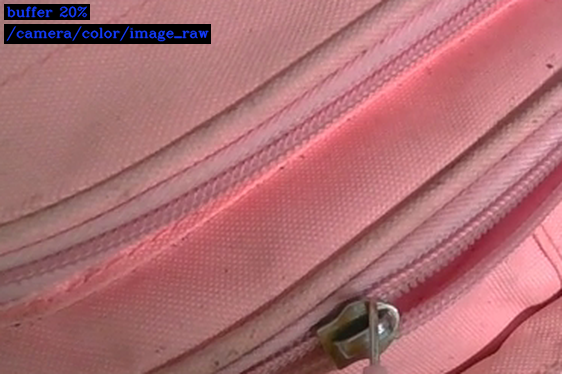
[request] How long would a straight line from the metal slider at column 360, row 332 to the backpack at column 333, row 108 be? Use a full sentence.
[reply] The actual distance between the metal slider at column 360, row 332 and the backpack at column 333, row 108 is close to 3.9 centimetres.
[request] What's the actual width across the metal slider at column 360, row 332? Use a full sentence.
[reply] In reality, the metal slider at column 360, row 332 is 1.4 centimetres wide.
